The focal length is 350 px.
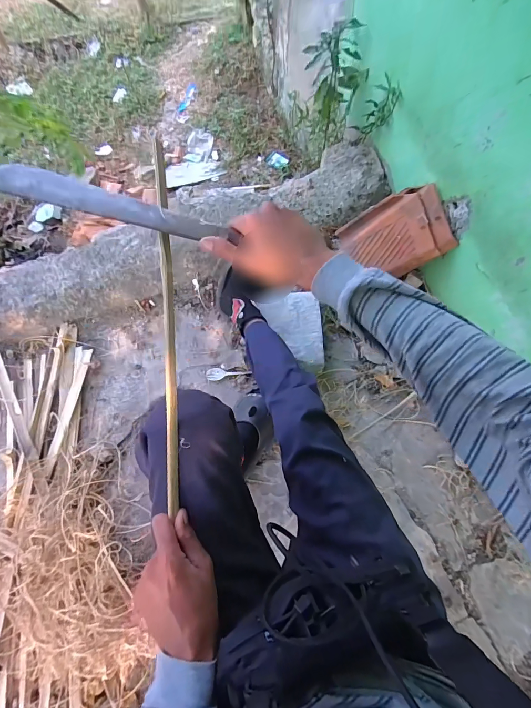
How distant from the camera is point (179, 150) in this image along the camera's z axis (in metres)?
2.064

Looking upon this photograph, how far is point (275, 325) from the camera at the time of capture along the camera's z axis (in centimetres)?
96.3

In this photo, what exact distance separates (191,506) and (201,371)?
0.657 m

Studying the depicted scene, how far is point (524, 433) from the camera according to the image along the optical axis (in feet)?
1.000

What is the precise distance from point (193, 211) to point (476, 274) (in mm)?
882

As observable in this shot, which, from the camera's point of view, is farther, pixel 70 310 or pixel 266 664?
pixel 70 310

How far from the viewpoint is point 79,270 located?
1.077 metres

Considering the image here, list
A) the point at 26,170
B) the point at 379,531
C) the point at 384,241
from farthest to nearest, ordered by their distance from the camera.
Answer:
the point at 384,241
the point at 379,531
the point at 26,170

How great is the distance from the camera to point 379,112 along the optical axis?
41.45 inches

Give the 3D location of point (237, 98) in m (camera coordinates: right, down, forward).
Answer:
(-0.176, -1.596, 2.158)

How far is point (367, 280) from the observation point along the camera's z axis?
14.06 inches

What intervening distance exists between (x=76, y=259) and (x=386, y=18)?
113.0 cm

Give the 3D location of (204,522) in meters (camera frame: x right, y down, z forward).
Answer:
(-0.071, 0.196, 0.403)

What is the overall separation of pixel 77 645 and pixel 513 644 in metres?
0.919

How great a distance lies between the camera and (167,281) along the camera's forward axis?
1.372 feet

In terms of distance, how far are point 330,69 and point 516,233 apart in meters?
0.800

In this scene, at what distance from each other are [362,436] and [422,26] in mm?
1039

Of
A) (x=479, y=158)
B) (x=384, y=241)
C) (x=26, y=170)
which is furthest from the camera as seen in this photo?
(x=384, y=241)

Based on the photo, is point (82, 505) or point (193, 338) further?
point (193, 338)

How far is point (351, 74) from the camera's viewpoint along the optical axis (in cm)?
113.3

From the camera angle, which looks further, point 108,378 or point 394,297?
point 108,378

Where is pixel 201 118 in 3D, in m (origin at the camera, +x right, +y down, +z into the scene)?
(-0.404, -1.492, 2.188)

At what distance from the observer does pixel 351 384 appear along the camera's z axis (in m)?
0.995
